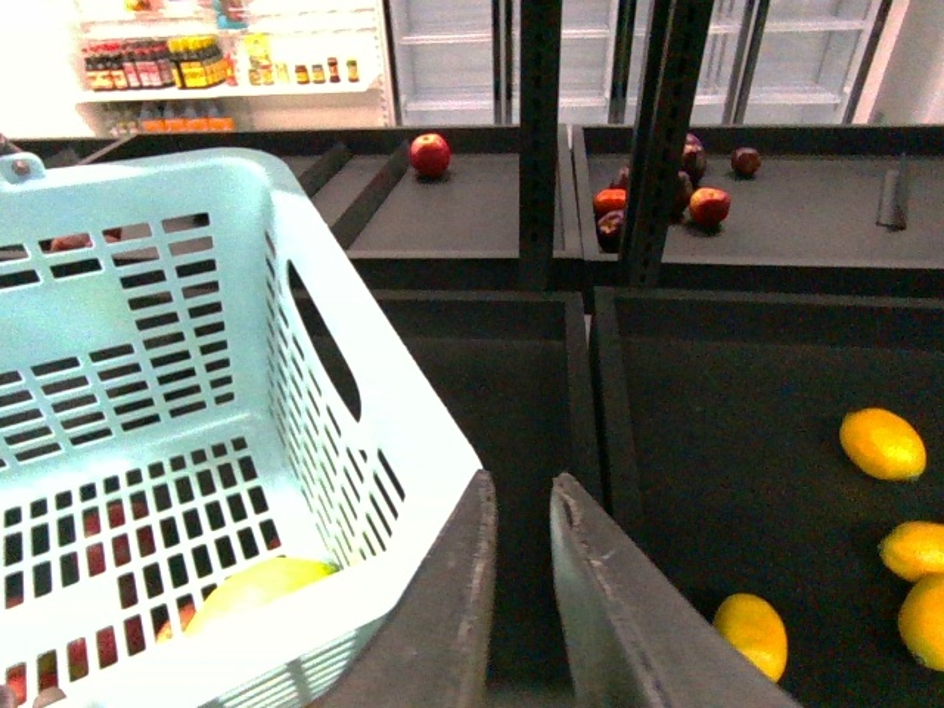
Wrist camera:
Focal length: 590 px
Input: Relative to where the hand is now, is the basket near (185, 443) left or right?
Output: left
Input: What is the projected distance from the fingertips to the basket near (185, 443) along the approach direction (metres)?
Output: 0.239
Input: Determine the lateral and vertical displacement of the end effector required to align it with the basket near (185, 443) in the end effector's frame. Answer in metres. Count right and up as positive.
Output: -0.204, -0.177
